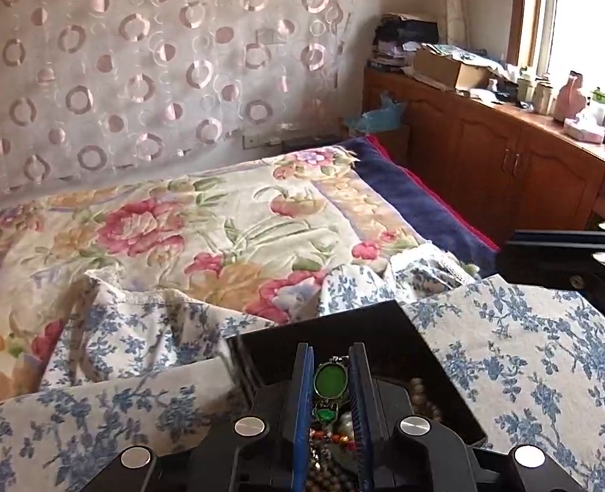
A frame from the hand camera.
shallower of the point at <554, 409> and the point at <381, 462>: point at <381, 462>
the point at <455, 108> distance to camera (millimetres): 1490
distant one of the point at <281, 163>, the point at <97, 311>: point at <281, 163>
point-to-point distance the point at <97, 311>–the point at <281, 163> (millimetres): 855
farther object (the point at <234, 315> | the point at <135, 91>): point at <135, 91>
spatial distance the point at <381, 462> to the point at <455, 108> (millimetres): 1707
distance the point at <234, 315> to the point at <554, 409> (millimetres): 542
